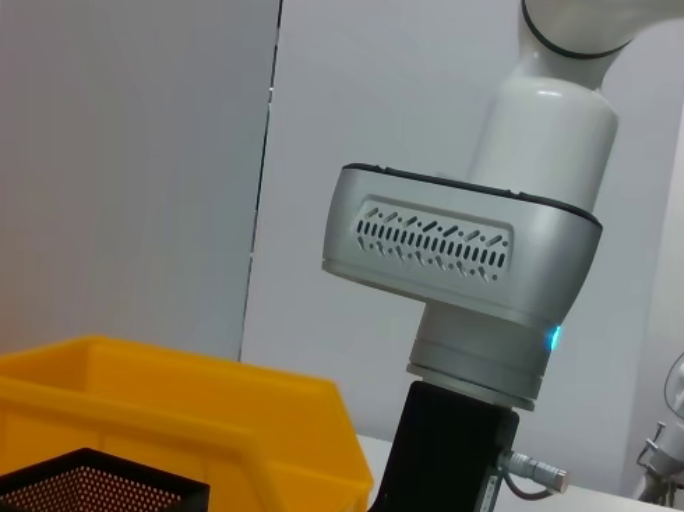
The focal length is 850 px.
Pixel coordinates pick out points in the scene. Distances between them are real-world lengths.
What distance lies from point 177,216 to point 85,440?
32.5cm

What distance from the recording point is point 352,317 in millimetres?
883

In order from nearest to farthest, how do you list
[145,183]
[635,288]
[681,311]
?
[145,183] → [635,288] → [681,311]

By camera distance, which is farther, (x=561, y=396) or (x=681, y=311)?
(x=681, y=311)

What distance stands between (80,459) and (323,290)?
51.0 centimetres

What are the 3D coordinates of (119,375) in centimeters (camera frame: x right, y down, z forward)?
(-15.3, 8.3, 58.2)

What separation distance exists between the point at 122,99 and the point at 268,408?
265 millimetres

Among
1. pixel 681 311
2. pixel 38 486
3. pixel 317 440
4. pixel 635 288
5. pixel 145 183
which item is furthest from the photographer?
pixel 681 311

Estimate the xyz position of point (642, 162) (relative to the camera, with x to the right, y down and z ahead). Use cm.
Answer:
(28.0, -8.7, 80.9)

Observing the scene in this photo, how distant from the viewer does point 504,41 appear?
83.0 cm

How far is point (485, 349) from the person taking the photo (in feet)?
1.098

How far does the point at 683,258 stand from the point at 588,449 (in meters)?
1.709

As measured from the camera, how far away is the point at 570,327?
2.722 feet

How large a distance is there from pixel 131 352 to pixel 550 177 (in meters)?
0.343

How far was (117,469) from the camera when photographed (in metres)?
0.391

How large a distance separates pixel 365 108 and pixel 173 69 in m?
0.228

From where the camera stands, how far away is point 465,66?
840 millimetres

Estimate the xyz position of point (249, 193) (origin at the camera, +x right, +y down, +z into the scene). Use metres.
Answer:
(-0.096, -0.065, 0.879)

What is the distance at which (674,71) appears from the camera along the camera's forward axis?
798 mm

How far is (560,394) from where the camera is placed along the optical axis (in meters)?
0.836

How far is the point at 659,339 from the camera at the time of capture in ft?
7.865

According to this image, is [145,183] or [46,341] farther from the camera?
[145,183]

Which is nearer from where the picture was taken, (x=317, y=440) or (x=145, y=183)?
(x=317, y=440)
